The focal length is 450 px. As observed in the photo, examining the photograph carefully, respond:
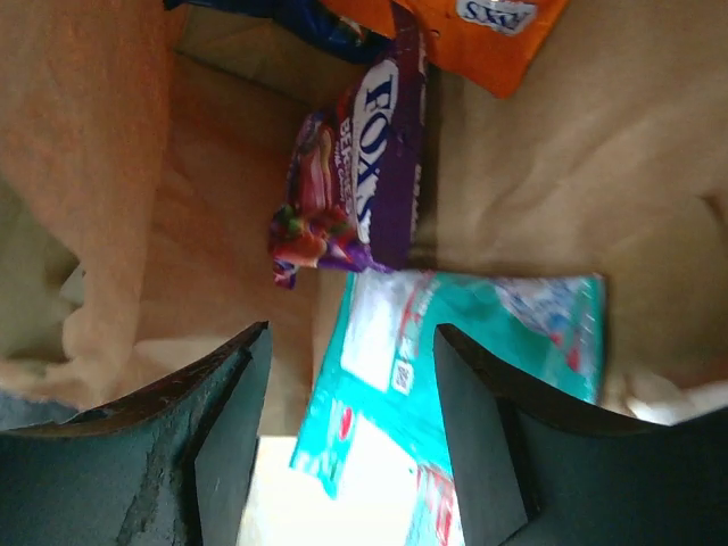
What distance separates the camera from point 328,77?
34.4 centimetres

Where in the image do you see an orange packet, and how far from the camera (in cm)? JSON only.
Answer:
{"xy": [484, 34], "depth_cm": 20.3}

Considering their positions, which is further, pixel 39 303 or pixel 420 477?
pixel 420 477

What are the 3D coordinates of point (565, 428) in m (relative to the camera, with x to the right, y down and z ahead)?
(0.030, 0.023, 0.066)

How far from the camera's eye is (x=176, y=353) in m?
0.234

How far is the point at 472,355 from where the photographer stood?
0.377 ft

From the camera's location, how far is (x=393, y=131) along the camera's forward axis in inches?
8.14

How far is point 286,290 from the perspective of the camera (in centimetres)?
29.8

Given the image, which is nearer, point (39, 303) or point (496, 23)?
point (39, 303)

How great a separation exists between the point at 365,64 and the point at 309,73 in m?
0.071

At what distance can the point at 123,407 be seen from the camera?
0.082m

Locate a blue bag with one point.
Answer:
(296,17)

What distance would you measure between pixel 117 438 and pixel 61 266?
12.1cm

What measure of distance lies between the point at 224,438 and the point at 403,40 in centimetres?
19.5

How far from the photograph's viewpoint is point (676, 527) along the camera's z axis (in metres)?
0.042

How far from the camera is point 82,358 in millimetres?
169

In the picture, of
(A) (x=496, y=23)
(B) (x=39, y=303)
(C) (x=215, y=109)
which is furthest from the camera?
(C) (x=215, y=109)

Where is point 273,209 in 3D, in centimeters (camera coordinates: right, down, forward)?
(-6.4, -4.7, 31.5)

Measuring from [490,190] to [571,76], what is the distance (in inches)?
2.10

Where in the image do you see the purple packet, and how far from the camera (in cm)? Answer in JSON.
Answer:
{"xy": [381, 148], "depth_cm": 20.8}
